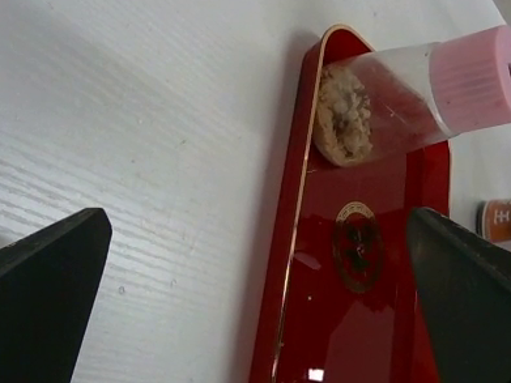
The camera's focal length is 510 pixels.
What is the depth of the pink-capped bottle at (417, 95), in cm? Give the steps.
Physical size ≈ 5.3 cm
Edges: (406, 48), (430, 144)
Size in the image = √((430 − 406)² + (144 − 48)²) = 99 px
Distance = focal length × physical size ÷ size in the image = 510 × 5.3 ÷ 99 = 27.3 cm
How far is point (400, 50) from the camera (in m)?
0.26
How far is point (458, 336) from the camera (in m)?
0.11
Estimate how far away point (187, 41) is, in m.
0.24
